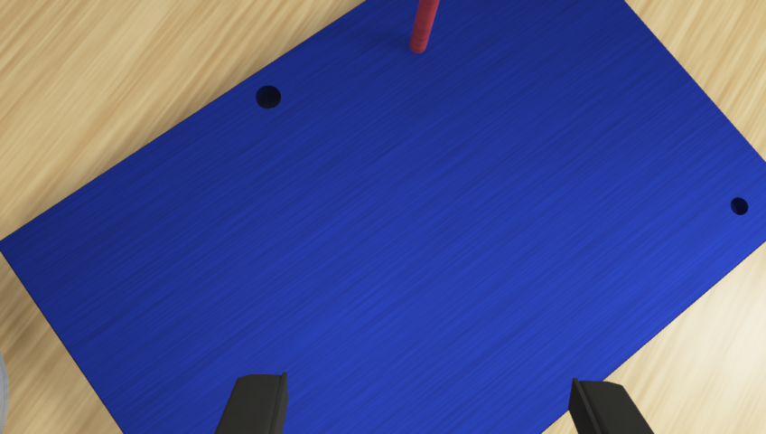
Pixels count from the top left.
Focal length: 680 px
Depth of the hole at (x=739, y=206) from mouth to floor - 0.7 centimeters
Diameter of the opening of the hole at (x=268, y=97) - 0.8 centimeters
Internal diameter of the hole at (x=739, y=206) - 0.6 centimeters
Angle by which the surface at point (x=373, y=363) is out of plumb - 90 deg
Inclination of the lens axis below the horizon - 77 deg
